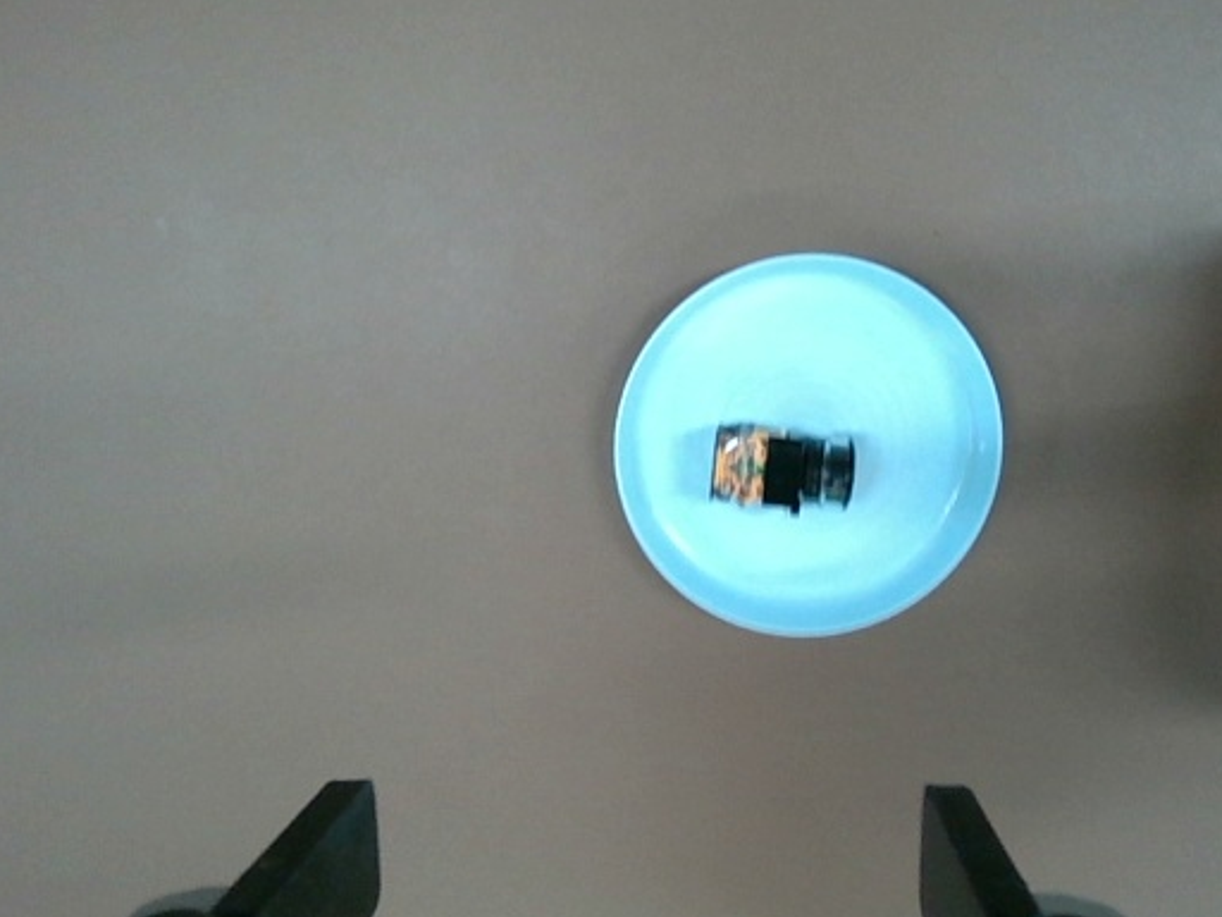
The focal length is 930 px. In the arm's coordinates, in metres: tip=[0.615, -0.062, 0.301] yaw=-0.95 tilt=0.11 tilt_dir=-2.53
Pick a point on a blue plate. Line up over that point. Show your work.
Blue plate: at (819, 345)
Where the gripper would land: (687, 491)
Gap right in the picture ≈ 0.066 m
Gap up in the picture ≈ 0.071 m
Picture right, in the arm's axes = (cos(yaw), sin(yaw)) = (cos(-0.95), sin(-0.95)) = (0.582, -0.813)
Picture up, in the arm's axes = (-sin(yaw), cos(yaw)) = (0.813, 0.582)
Move = gap right * picture right + gap up * picture up = 0.066 * (0.582, -0.813) + 0.071 * (0.813, 0.582) = (0.096, -0.012) m
New position = tip + move = (0.615, -0.062) + (0.096, -0.012) = (0.711, -0.074) m
Distance to move = sqrt(0.096^2 + (-0.012)^2) = 0.097 m
Already lined up (within 0.02 m)? 0.097 >= 0.02, so no
